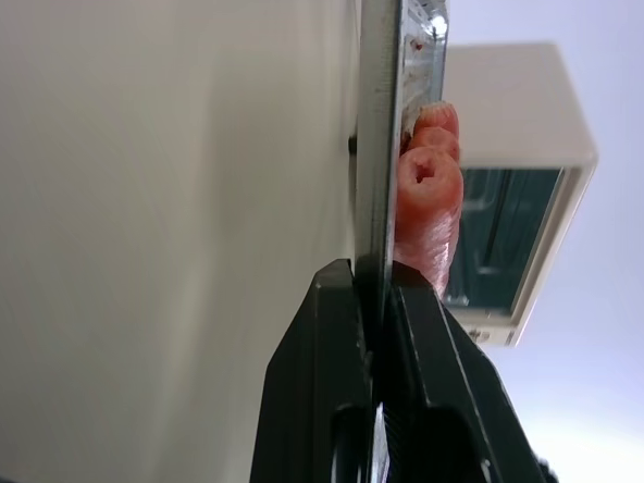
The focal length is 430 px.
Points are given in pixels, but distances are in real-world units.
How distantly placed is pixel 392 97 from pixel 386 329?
37 millimetres

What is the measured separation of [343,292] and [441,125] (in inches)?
3.17

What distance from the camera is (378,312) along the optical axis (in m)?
0.074

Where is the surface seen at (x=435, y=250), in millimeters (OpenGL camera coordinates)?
(29, -2, -110)

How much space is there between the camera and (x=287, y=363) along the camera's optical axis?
0.065 meters

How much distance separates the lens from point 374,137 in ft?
0.216

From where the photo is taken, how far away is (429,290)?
73mm

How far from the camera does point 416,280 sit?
0.076 m

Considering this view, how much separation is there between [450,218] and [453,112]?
2.00 inches

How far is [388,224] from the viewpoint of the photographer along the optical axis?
2.79 inches

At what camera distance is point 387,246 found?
7.2 centimetres

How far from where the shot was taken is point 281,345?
0.068m

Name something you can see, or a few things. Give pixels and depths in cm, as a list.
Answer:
- sausage tray [386,139]: 6.5 cm

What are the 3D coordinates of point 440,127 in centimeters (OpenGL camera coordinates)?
(3.5, 3.4, -12.7)
